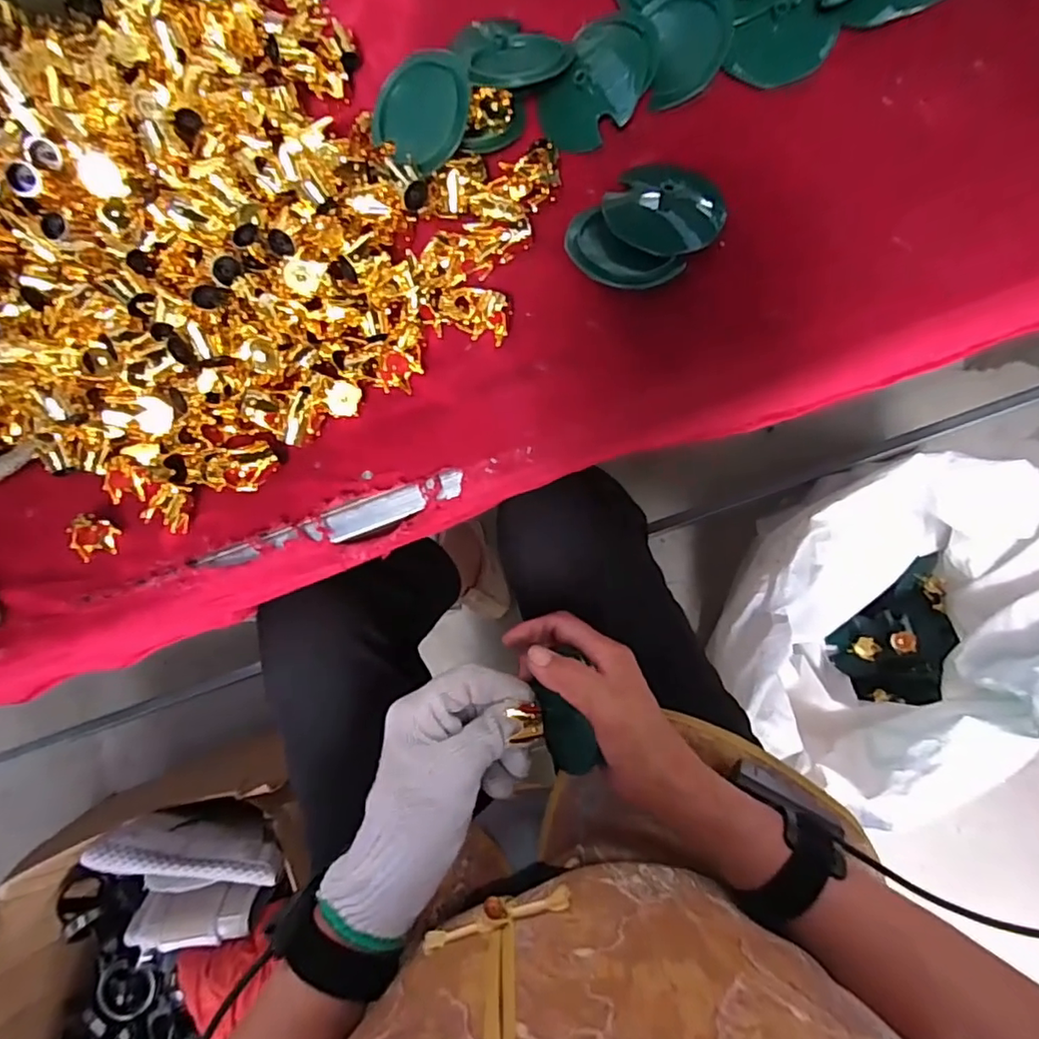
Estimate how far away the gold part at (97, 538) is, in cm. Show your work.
Edges: (66, 533), (122, 533)
True size ≈ 3.9 cm
Size in the image = 122 - 66 = 56 px
Focal length ≈ 570 px
Depth = focal length · true size / size in the image = 570 · 3.9 / 56 = 39.7 cm
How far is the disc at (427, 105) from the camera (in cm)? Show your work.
Edges: (423, 51), (423, 175)
True size ≈ 8.1 cm
Size in the image = 175 - 51 = 124 px
Depth = focal length · true size / size in the image = 570 · 8.1 / 124 = 37.2 cm
